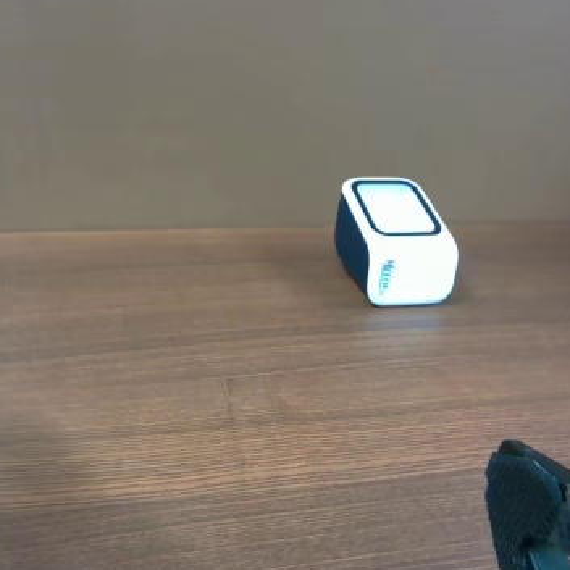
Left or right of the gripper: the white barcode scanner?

right

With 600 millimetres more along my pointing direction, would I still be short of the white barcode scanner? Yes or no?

no

